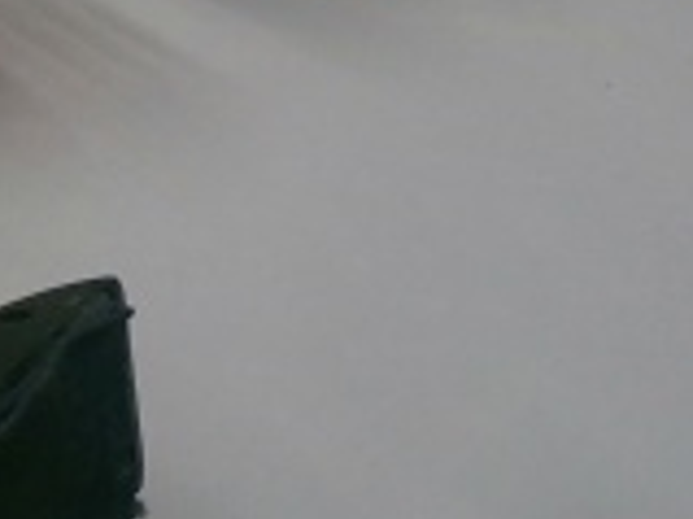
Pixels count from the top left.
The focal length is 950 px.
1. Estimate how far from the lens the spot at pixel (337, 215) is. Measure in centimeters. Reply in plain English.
Relative to the camera, the spot at pixel (337, 215) sits at a depth of 21.6 centimeters.
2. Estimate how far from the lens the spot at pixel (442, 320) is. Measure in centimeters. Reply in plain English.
Relative to the camera, the spot at pixel (442, 320) sits at a depth of 19.7 centimeters.
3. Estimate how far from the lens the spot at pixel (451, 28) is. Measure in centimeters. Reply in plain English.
Relative to the camera, the spot at pixel (451, 28) sits at a depth of 29.0 centimeters.
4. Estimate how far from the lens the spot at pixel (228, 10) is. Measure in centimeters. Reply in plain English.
Relative to the camera, the spot at pixel (228, 10) sits at a depth of 27.4 centimeters.
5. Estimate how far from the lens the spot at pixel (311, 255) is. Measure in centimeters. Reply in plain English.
Relative to the camera, the spot at pixel (311, 255) sits at a depth of 20.5 centimeters.
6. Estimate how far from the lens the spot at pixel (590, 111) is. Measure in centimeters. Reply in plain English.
Relative to the camera, the spot at pixel (590, 111) sits at a depth of 26.8 centimeters.
